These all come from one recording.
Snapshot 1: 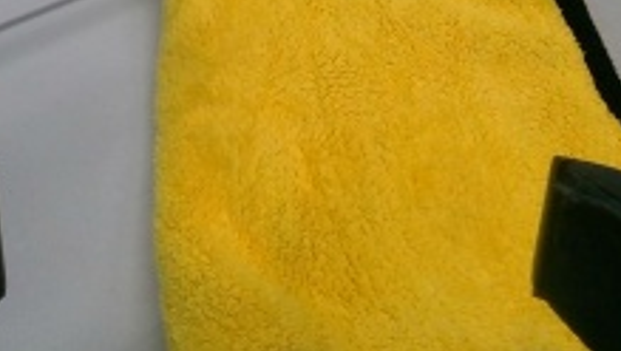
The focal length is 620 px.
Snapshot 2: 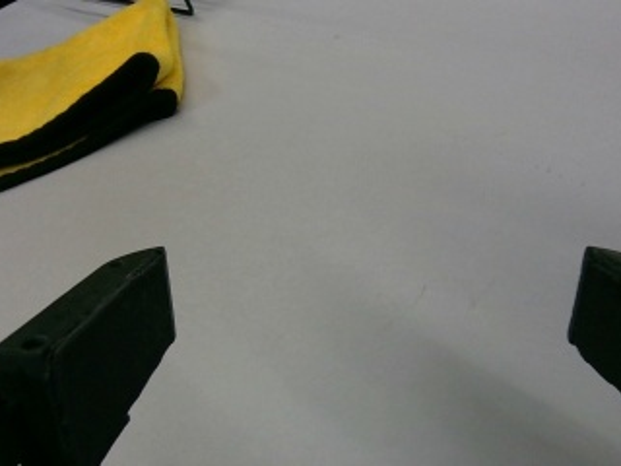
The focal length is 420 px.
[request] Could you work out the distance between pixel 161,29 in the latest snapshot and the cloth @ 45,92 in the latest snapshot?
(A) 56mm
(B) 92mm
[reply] B
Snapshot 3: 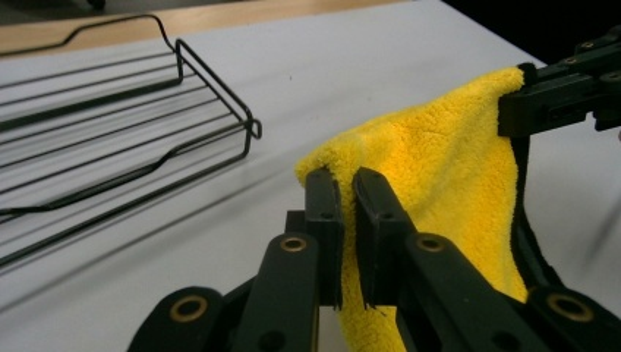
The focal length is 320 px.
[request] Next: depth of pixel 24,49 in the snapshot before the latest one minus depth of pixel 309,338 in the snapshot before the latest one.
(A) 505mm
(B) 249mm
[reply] B
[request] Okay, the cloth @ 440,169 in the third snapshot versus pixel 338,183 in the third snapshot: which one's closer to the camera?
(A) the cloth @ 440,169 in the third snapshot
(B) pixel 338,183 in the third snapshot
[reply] B
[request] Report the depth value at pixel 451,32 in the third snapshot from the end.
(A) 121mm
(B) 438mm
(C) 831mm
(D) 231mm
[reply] D
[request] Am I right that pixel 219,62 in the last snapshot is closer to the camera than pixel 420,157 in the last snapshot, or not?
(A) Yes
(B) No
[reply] B
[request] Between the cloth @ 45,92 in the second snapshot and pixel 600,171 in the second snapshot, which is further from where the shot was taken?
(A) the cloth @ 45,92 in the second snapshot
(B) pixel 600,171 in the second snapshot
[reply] A
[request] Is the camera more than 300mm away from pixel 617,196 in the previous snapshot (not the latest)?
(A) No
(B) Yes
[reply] A
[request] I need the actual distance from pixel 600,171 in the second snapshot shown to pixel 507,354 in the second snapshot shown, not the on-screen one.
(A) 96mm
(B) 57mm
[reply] A
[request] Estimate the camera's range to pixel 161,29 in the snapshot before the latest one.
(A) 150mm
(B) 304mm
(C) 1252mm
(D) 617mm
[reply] B
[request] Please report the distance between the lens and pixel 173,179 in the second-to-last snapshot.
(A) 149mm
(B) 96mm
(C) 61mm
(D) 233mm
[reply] D
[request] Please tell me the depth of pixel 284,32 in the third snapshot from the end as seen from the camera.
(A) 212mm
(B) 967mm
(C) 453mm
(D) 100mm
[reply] A
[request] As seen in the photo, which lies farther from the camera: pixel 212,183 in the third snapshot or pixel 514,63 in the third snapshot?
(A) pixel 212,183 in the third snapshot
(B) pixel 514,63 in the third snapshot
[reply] B
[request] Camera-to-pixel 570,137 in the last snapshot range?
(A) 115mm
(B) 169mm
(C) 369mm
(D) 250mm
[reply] C
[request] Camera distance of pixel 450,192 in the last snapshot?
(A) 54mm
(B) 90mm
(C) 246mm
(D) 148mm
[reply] D
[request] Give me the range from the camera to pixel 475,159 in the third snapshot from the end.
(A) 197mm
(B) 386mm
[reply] A
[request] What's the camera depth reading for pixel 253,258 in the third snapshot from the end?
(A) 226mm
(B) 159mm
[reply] B
